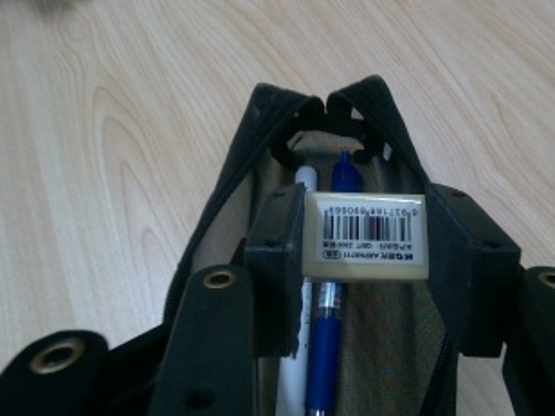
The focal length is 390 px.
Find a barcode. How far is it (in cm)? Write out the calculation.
Pixel: (346, 227)
Endpoints: (325, 225), (410, 231)
Size in the image = √((410 - 325)² + (231 - 225)²) = 85 px
True size ≈ 2.2 cm
Distance = focal length · true size / size in the image = 390 · 2.2 / 85 = 10.1 cm
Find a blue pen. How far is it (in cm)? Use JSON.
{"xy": [346, 177], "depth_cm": 22.3}
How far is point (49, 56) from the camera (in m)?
0.280
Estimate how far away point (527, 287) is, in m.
0.069
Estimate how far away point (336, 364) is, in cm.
18.0
